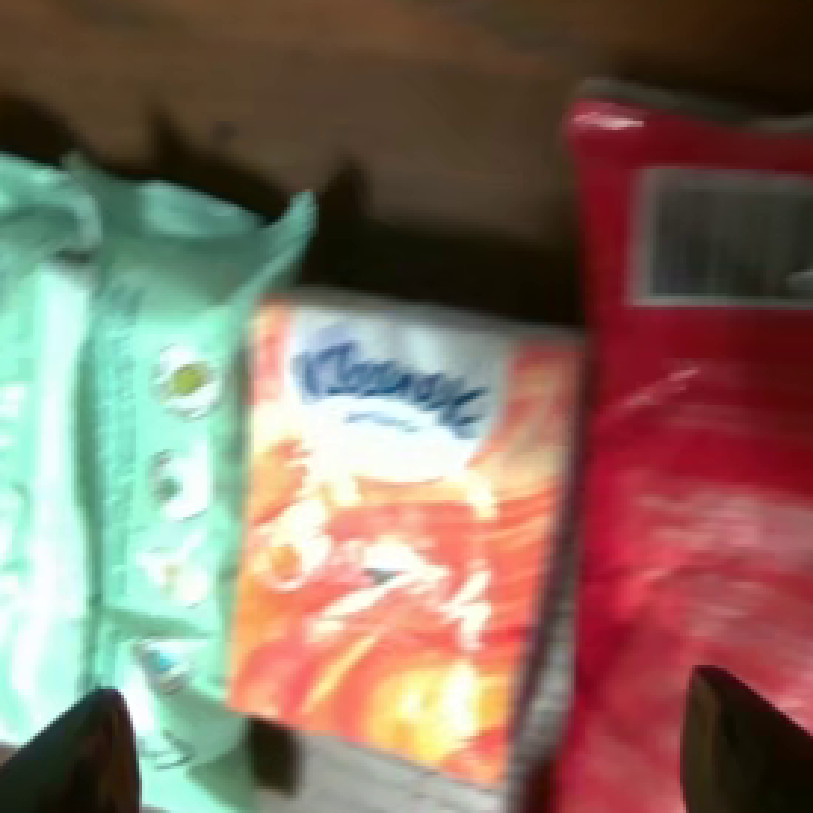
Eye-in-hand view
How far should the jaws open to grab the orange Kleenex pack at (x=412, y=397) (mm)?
Approximately 49 mm.

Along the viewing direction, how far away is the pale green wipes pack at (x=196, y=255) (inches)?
Approximately 6.3 in.

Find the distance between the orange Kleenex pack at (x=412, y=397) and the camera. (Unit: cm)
Approximately 14.4 cm.

